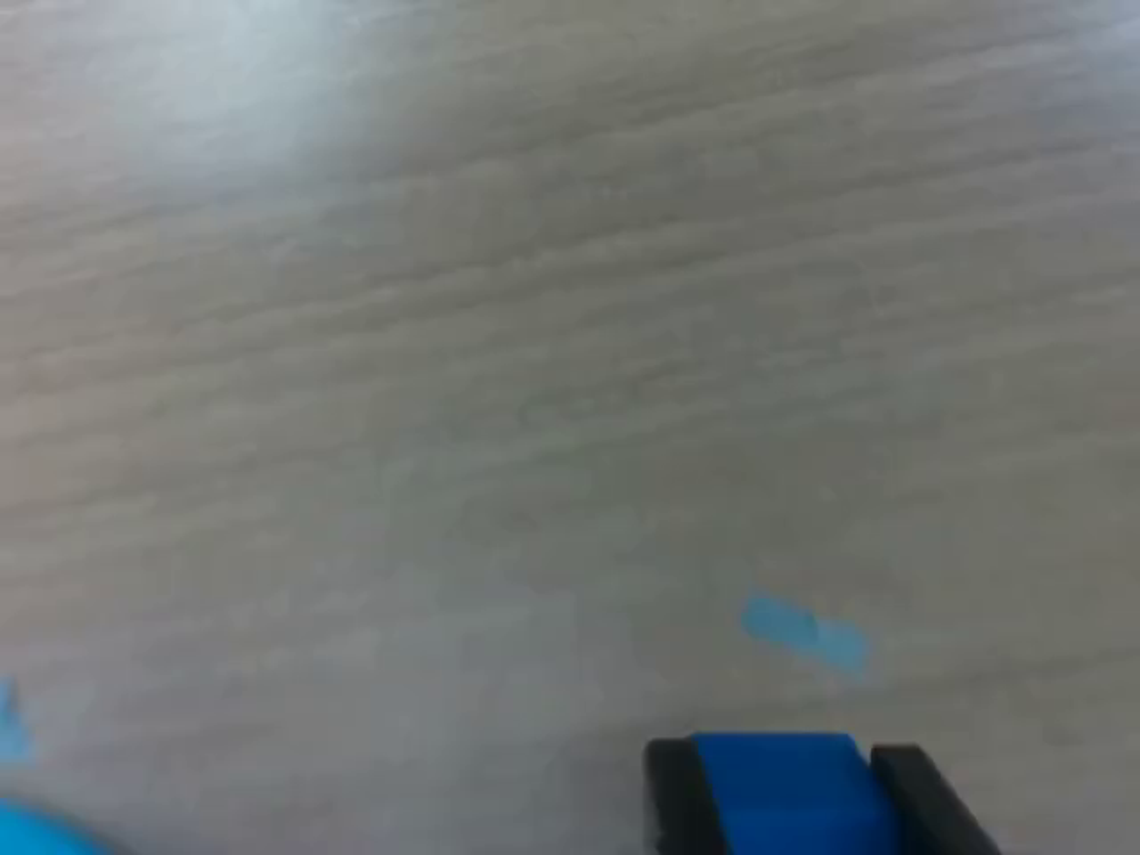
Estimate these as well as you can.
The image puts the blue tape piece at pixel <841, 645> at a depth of 196 millimeters.
